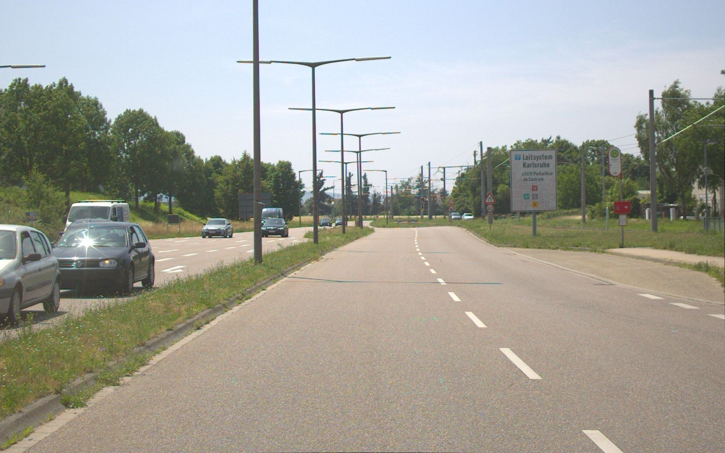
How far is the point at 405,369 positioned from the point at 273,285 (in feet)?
49.2

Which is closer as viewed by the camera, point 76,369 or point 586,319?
point 76,369

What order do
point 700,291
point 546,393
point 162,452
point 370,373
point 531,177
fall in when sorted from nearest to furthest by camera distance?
1. point 162,452
2. point 546,393
3. point 370,373
4. point 700,291
5. point 531,177

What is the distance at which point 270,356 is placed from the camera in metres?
14.2

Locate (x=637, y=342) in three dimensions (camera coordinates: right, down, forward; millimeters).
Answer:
(3497, 1507, 16286)

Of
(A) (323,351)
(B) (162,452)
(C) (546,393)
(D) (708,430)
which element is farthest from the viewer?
(A) (323,351)

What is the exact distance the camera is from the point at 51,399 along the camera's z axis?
1029cm

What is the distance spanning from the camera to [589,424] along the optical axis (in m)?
9.59

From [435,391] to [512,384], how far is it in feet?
3.46

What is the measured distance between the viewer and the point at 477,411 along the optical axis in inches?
407

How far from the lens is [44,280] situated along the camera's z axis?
19027 millimetres

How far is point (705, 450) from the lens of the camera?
28.2ft

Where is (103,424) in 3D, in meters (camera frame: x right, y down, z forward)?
(-1.89, 1.49, 9.53)

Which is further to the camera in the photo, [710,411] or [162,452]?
[710,411]

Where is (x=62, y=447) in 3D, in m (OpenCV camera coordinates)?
(-1.99, 1.49, 8.63)

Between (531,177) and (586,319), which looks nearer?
(586,319)

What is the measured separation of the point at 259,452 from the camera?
27.8ft

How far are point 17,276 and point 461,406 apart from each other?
931cm

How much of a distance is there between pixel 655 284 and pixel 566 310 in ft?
30.5

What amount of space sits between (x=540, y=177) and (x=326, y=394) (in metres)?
56.9

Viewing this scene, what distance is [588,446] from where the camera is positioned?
8.74 metres

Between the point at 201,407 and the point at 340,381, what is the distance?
82.7 inches

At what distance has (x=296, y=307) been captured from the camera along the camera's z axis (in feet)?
74.4
